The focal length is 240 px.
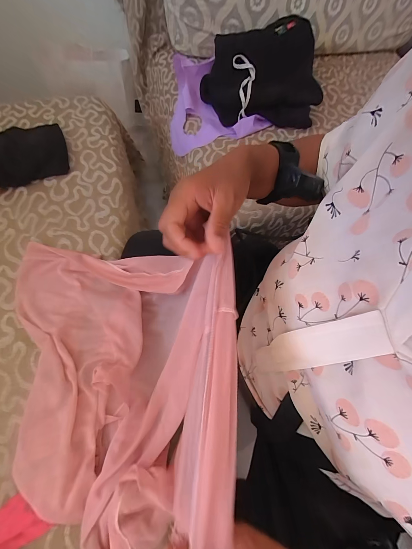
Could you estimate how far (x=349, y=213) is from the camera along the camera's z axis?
26.1 centimetres

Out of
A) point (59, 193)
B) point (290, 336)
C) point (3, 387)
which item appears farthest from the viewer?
point (59, 193)

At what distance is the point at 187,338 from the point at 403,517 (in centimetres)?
26.0

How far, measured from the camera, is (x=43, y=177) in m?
0.529

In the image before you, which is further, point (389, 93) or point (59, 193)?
point (59, 193)

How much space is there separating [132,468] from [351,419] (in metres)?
0.276

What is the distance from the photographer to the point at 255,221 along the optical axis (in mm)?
563

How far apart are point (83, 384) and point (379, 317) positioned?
15.28 inches

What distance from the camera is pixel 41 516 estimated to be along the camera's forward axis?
303 mm

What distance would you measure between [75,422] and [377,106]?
509mm

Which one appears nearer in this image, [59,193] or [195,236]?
[195,236]

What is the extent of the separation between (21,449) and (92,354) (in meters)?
0.143

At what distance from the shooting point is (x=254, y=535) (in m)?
0.184

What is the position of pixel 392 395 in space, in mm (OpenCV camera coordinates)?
(148, 96, 192)

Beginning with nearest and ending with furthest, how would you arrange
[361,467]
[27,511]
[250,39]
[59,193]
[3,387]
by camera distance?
[361,467]
[27,511]
[3,387]
[59,193]
[250,39]

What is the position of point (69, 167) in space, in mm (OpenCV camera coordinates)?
(-308, -242, 547)

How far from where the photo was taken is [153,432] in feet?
1.141

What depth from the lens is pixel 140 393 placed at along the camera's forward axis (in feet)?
1.236

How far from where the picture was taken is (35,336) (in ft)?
1.281

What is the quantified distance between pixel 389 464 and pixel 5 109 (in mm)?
952

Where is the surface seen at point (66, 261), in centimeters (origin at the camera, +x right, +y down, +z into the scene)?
(-25.1, -2.4, 43.5)

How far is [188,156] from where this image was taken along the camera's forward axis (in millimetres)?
627
